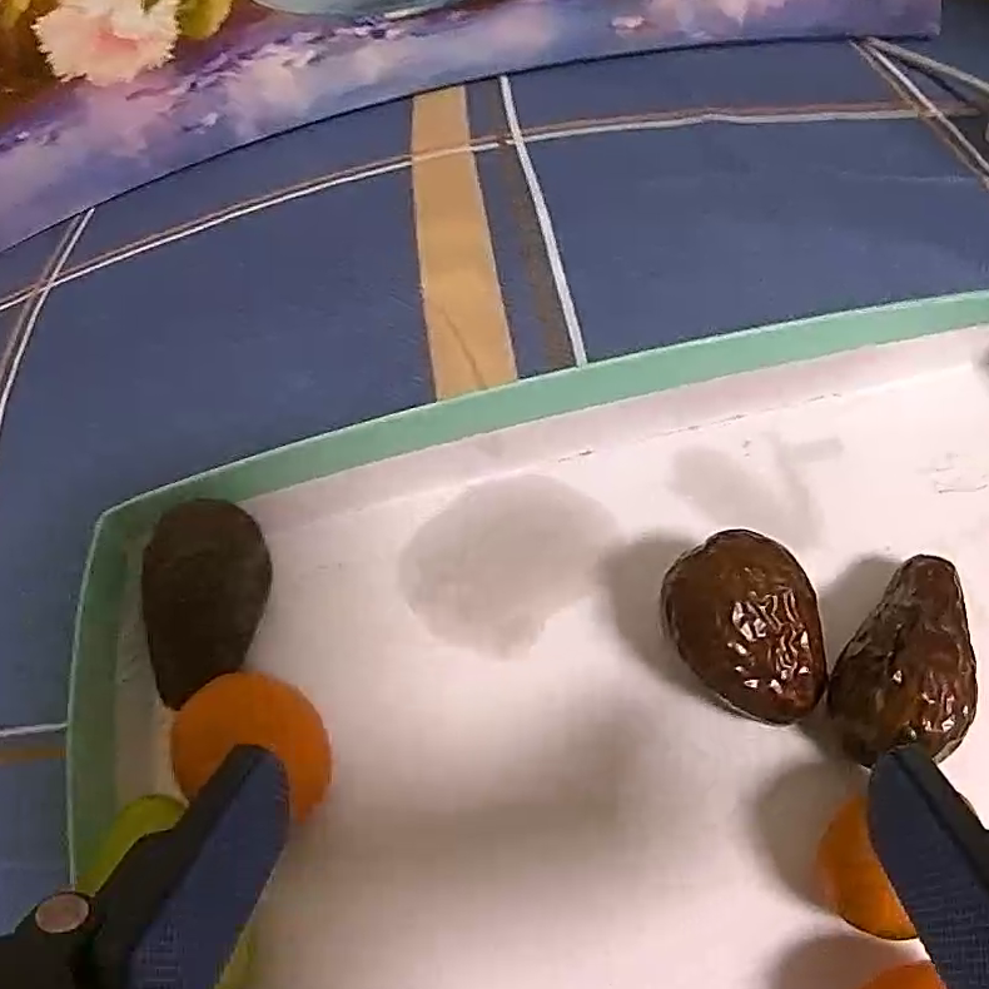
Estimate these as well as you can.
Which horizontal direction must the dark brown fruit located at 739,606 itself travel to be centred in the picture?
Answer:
left
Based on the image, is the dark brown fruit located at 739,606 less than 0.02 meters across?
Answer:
no
